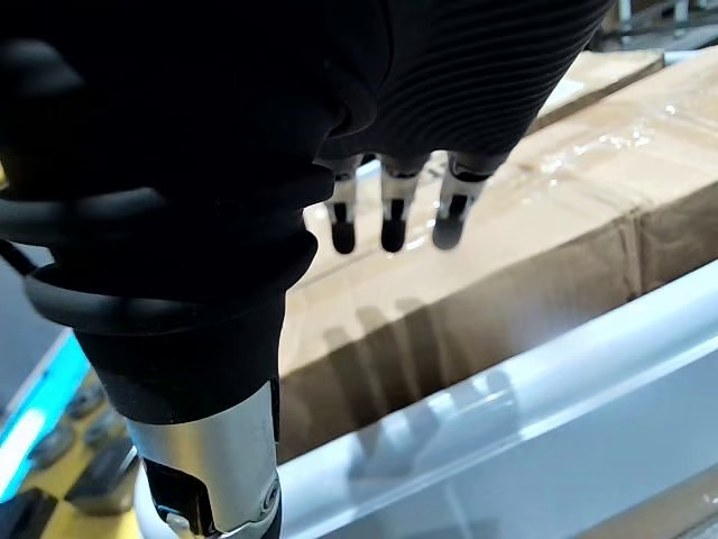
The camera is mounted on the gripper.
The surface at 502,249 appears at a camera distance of 21.4 centimetres.
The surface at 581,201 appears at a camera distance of 22.6 centimetres.
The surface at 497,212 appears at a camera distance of 24.5 centimetres.
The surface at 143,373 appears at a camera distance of 6.4 centimetres.
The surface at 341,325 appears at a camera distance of 20.9 centimetres.
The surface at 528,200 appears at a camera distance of 24.5 centimetres.
